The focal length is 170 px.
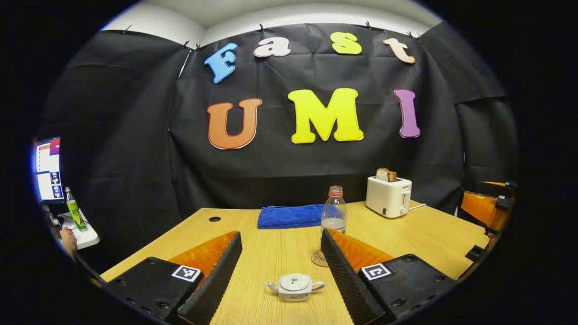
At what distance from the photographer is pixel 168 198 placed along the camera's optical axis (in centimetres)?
67.9

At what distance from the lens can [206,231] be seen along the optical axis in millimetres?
468

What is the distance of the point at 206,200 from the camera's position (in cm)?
75.5

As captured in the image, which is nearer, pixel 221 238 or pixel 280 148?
pixel 221 238

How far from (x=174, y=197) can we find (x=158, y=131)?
1.399ft

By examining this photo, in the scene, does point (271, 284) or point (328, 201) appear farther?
point (328, 201)

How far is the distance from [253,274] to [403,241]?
41.2 cm

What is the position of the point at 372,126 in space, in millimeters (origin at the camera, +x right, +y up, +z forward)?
(385, 187, 665)

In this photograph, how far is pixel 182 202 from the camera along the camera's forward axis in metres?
0.738

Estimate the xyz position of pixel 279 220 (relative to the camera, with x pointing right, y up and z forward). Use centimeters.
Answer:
(-3.1, -23.2, 54.6)

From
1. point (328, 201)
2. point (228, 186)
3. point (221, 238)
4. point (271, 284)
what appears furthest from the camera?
point (228, 186)

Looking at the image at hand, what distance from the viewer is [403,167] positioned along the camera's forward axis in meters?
0.662

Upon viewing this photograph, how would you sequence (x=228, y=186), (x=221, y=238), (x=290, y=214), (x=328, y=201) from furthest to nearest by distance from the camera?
(x=228, y=186)
(x=290, y=214)
(x=328, y=201)
(x=221, y=238)

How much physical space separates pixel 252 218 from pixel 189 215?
0.445 meters

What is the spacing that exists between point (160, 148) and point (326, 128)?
0.852m

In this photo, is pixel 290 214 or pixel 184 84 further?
pixel 184 84

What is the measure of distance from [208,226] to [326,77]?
92.0 cm

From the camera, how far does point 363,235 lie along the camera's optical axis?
0.413 meters

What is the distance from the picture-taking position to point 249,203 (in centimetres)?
72.8

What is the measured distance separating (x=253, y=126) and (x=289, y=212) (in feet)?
1.507

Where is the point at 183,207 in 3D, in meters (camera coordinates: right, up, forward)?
(-0.588, -0.286, 0.740)

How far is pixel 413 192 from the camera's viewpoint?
665 millimetres

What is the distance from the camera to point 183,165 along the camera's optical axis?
0.756m
